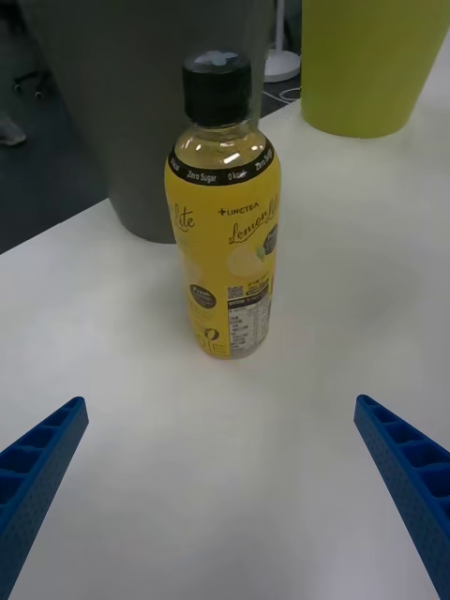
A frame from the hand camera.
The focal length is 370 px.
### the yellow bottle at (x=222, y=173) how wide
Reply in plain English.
For the yellow bottle at (x=222, y=173), the width is 58 millimeters.

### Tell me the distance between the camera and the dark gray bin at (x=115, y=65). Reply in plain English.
The dark gray bin at (x=115, y=65) sits 241 millimeters from the camera.

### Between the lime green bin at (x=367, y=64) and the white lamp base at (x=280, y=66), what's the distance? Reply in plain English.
The vector from the lime green bin at (x=367, y=64) to the white lamp base at (x=280, y=66) has a length of 2413 millimeters.

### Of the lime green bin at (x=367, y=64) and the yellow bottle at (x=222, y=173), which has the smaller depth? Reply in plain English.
When the lime green bin at (x=367, y=64) and the yellow bottle at (x=222, y=173) are compared by distance to the camera, the closer is the yellow bottle.

